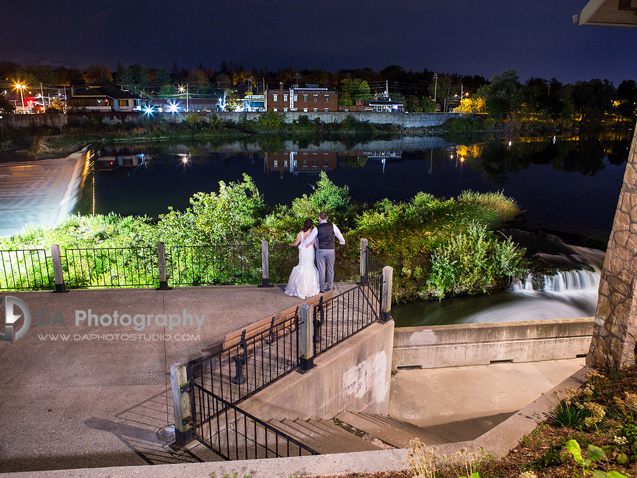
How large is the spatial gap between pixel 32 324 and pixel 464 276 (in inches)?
507

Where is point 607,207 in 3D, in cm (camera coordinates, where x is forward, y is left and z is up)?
(3683, -2400, 265)

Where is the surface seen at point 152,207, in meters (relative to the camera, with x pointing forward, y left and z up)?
(36.67, 13.93, 2.62)

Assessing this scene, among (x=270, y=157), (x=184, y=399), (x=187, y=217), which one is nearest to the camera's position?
(x=184, y=399)

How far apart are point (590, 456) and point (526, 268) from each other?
1518 cm

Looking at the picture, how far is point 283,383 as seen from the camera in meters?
6.36

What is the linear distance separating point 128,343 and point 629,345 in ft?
26.6

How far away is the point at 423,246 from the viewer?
1653 cm

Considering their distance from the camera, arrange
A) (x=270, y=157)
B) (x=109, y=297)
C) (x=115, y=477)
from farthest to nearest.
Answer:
1. (x=270, y=157)
2. (x=109, y=297)
3. (x=115, y=477)

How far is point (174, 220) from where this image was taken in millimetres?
15454

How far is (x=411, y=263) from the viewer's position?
16.0 m

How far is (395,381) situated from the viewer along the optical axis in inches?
407

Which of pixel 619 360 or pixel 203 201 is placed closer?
pixel 619 360

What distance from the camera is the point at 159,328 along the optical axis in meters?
8.15

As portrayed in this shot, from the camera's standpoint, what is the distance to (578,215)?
1320 inches

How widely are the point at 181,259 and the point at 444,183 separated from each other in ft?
128

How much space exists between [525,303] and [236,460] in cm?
1337

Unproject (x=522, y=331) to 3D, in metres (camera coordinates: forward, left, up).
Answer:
(10.91, -5.02, -2.29)

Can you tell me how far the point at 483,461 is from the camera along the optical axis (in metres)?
5.00

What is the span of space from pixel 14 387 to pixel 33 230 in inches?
453

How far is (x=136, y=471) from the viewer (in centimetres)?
438

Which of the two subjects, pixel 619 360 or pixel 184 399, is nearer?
pixel 184 399

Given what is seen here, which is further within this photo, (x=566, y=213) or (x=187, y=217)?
(x=566, y=213)
